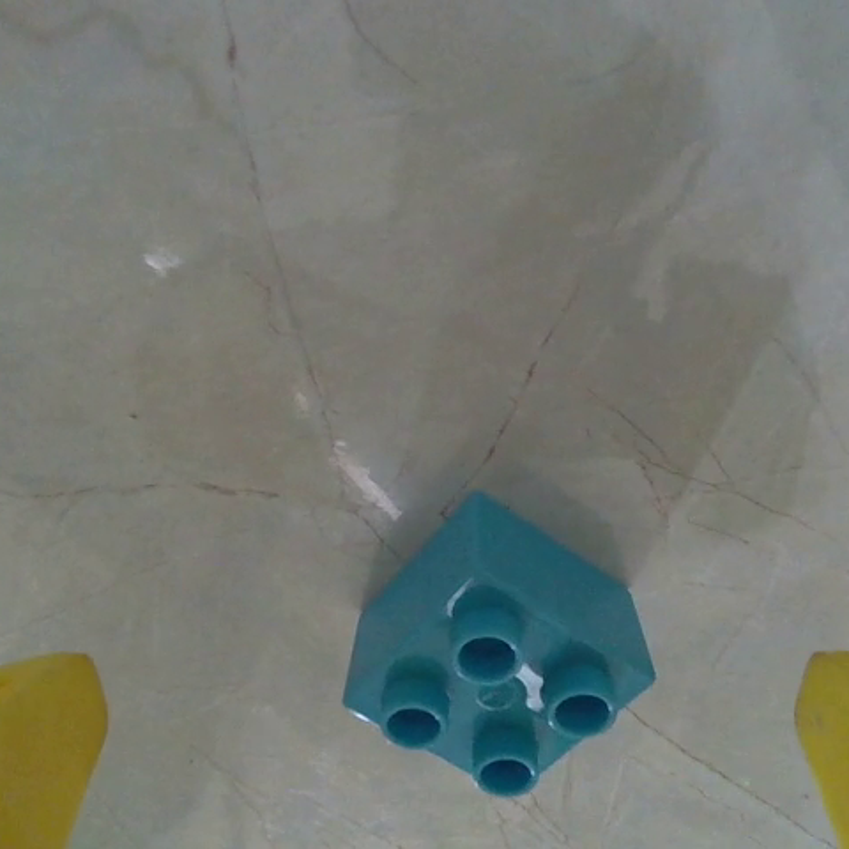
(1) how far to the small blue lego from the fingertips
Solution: 9 millimetres.
